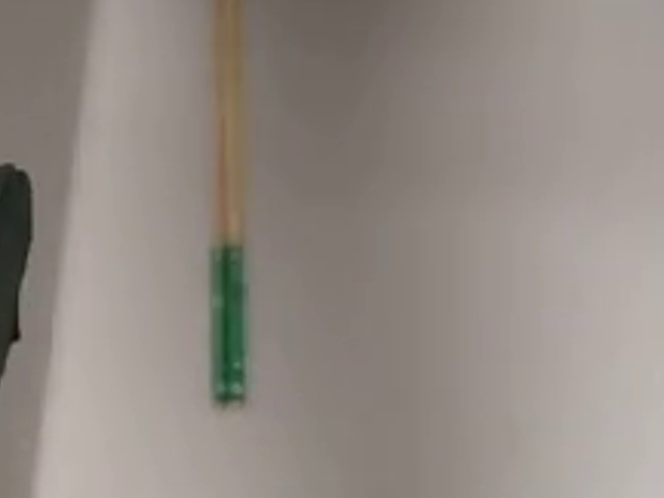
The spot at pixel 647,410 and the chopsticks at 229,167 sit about 8.0 inches from each other.
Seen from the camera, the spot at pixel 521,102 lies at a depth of 16.4 inches.
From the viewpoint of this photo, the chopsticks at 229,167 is 17.4 inches away.
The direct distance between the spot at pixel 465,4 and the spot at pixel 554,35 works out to 1.5 inches.
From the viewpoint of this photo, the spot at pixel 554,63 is 16.2 inches away.
